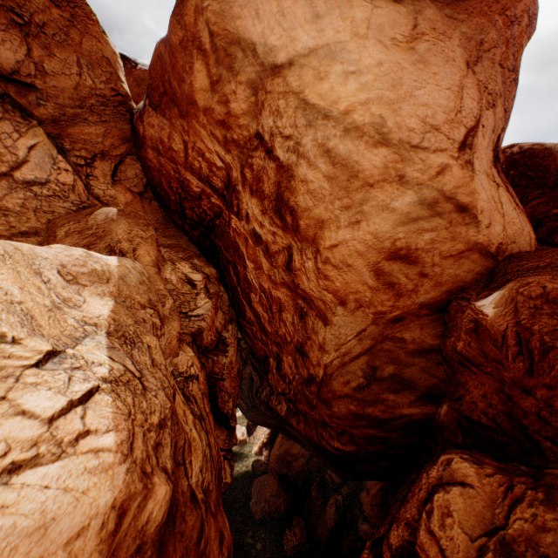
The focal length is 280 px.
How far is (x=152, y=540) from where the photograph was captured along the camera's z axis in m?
4.77

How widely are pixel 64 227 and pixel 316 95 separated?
1123 cm

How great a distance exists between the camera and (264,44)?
966cm

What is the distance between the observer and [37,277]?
6586 millimetres

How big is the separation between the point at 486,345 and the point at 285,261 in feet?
25.3

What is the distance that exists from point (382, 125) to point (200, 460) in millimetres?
11594

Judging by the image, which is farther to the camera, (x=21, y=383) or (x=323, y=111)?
(x=323, y=111)

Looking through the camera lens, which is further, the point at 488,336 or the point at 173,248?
the point at 173,248

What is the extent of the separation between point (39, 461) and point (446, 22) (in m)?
17.3

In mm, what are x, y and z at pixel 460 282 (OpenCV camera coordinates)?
(6791, 147, 10422)

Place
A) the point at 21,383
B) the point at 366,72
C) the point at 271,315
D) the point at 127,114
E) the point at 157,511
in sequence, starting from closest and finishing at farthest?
the point at 21,383
the point at 157,511
the point at 366,72
the point at 271,315
the point at 127,114

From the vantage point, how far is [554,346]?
7.96 metres

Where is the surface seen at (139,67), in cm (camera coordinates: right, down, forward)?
(-1164, -1758, 2320)

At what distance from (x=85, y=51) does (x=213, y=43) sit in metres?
11.7

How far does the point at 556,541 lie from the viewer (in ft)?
21.6

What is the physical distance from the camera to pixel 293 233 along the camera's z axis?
1091cm

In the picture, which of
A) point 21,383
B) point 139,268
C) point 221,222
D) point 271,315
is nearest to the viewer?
point 21,383

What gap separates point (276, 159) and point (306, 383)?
9742 millimetres

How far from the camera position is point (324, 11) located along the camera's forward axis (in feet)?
30.9

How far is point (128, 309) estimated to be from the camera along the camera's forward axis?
8867 mm

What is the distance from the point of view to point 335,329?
11258mm

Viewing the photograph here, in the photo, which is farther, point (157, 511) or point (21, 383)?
point (157, 511)

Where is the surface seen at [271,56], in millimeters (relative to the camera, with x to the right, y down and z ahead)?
(-254, -7648, 9578)
